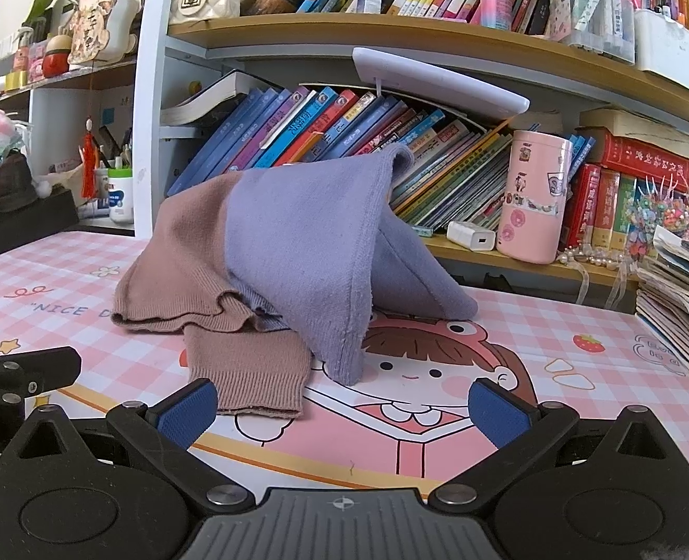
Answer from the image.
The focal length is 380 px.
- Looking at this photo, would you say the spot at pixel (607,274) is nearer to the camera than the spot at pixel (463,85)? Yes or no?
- no
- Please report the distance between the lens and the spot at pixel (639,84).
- 0.365 m
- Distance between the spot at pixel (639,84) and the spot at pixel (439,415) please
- 0.510 m
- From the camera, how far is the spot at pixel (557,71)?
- 0.445 m
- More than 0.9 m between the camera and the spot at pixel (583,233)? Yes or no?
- no
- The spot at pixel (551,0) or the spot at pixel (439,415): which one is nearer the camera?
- the spot at pixel (439,415)
